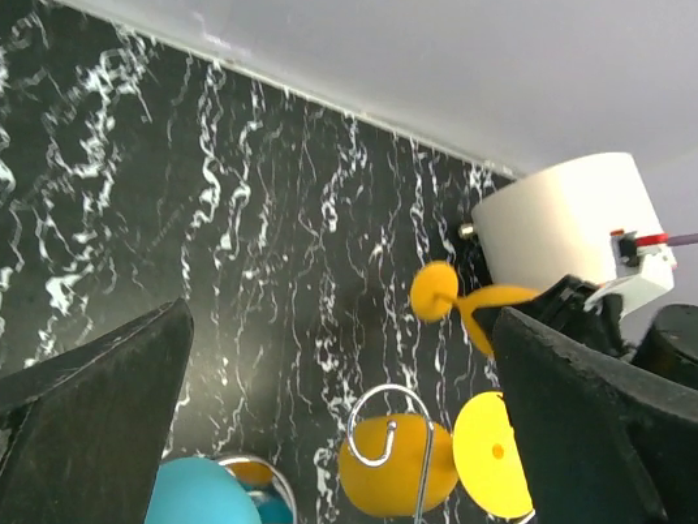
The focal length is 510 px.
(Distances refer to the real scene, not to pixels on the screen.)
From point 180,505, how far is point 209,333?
0.947 ft

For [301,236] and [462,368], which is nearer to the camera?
[301,236]

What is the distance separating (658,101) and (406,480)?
728mm

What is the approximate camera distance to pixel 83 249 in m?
0.536

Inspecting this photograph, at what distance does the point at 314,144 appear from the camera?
734 millimetres

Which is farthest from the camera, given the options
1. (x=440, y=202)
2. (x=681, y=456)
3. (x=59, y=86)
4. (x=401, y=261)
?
(x=440, y=202)

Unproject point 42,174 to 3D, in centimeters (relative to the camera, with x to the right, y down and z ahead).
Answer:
(-32.6, -9.3, 53.4)

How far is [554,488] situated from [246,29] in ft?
2.266

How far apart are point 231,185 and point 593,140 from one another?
0.641m

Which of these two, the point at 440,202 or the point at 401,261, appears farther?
the point at 440,202

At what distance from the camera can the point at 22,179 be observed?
20.60 inches

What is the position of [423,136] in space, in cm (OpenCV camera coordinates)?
(12.6, -21.2, 85.6)

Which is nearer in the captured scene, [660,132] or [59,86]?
[59,86]

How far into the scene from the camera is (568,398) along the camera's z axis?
0.100 metres

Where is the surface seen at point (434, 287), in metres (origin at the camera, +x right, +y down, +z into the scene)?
(0.104, 0.031, 0.625)

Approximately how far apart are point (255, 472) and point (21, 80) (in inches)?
19.64

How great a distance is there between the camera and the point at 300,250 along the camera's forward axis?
67.4 centimetres

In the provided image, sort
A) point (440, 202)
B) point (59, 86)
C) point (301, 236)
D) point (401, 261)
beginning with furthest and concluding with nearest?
point (440, 202)
point (401, 261)
point (301, 236)
point (59, 86)

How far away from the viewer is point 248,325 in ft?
2.000

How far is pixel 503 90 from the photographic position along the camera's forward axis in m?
0.777

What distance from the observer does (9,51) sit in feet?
1.799

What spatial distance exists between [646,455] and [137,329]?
0.104m

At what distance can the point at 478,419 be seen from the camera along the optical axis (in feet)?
1.073
